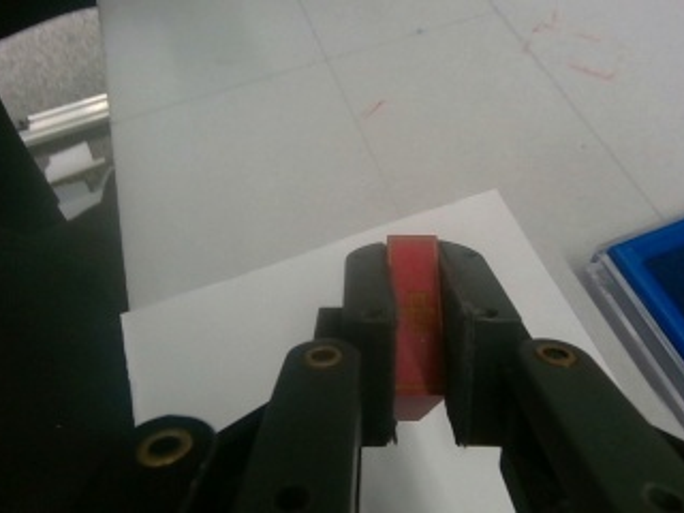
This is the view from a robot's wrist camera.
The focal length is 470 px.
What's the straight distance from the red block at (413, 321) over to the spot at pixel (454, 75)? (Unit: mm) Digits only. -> 160
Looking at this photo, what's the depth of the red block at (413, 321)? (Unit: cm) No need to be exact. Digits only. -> 9
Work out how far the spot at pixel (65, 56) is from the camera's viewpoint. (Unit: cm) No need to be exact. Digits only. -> 126
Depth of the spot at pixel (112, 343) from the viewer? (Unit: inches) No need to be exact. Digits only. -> 7
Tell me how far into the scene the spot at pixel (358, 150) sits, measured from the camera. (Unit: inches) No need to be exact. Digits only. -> 8
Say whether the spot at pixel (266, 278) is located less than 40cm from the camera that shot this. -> yes
